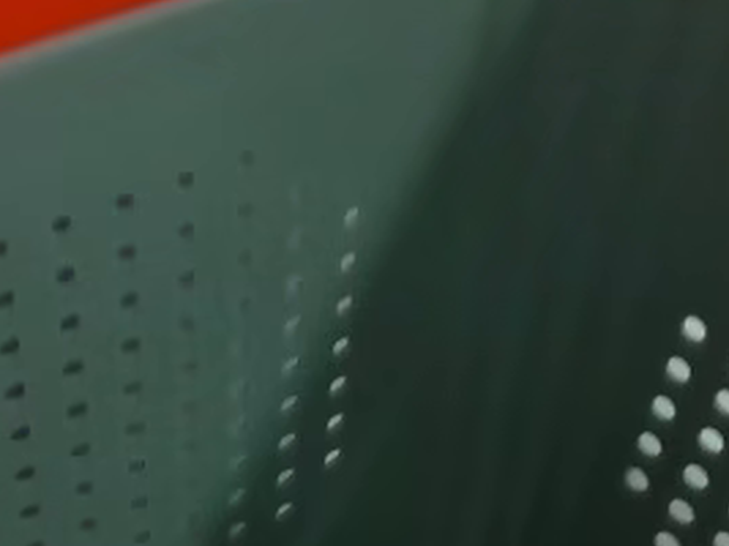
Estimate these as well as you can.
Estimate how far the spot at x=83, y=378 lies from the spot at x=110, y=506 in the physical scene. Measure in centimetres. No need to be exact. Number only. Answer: 4
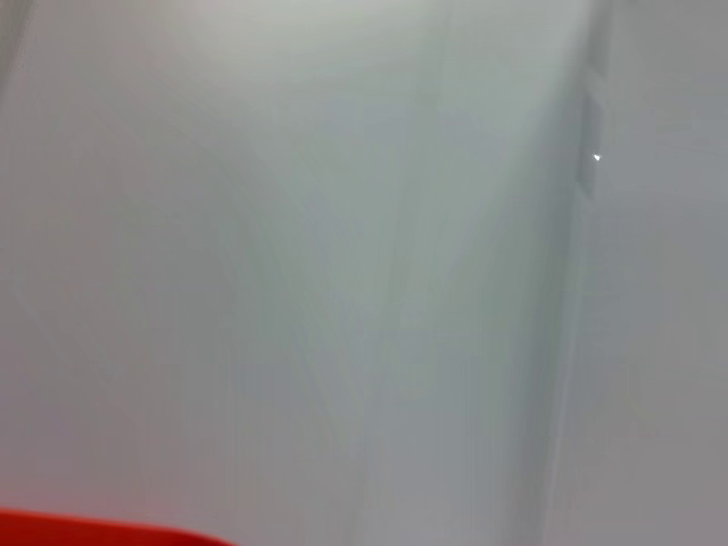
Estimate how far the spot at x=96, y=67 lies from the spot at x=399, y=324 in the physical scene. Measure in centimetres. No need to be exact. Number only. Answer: 37
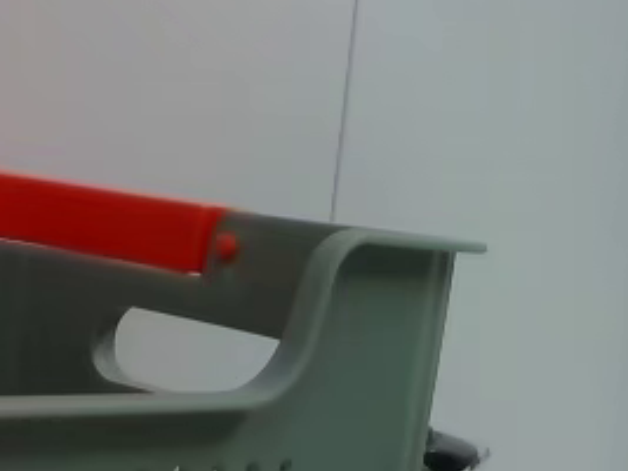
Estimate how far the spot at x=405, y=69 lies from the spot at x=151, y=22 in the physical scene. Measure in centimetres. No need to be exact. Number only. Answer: 15
